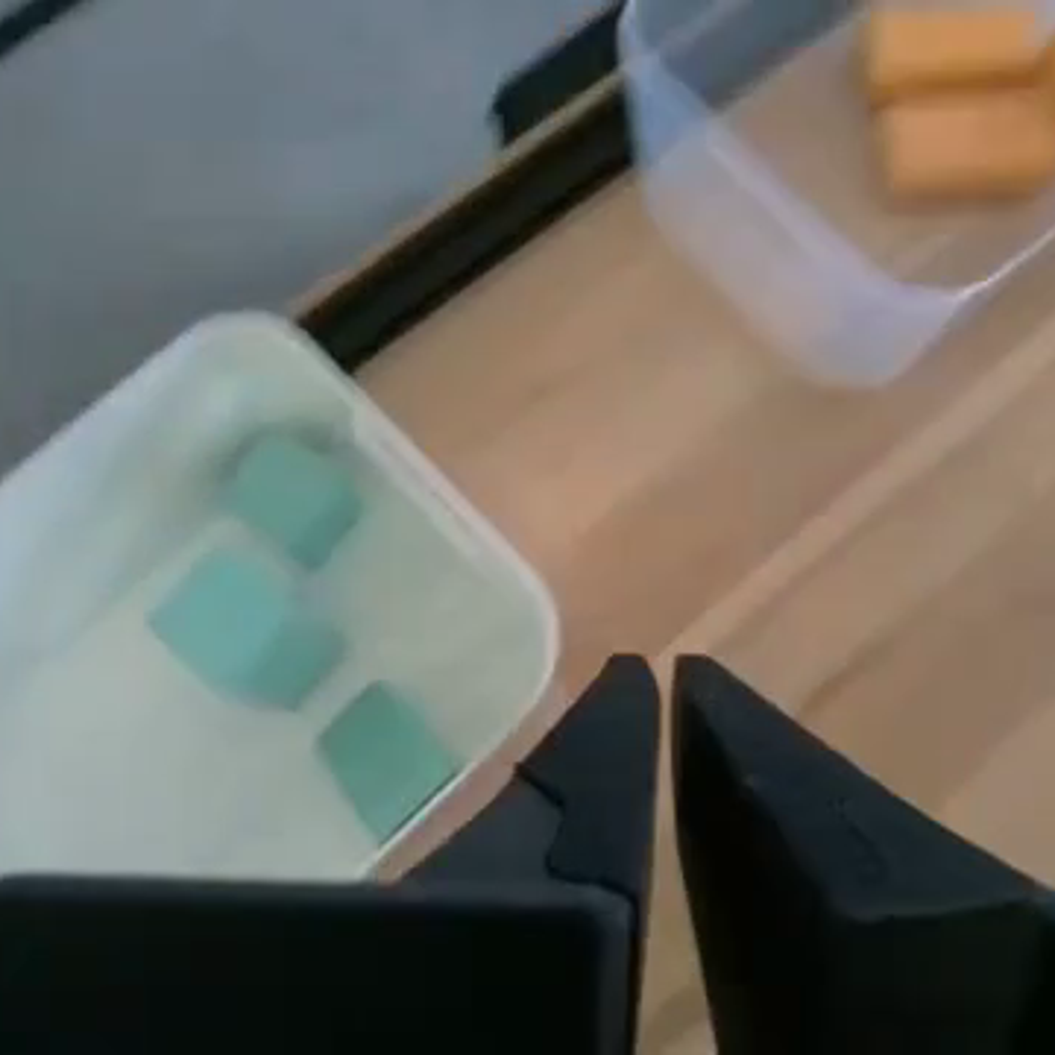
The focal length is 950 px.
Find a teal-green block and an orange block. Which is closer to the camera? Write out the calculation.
Teal-green block: at (385, 757), depth ≈ 28.1 cm
Orange block: at (933, 48), depth ≈ 36.0 cm
Compare the depths: 28.1 < 36.0
Answer: teal-green block
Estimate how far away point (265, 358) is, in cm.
27.0
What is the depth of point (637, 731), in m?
0.084
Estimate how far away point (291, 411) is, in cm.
29.4
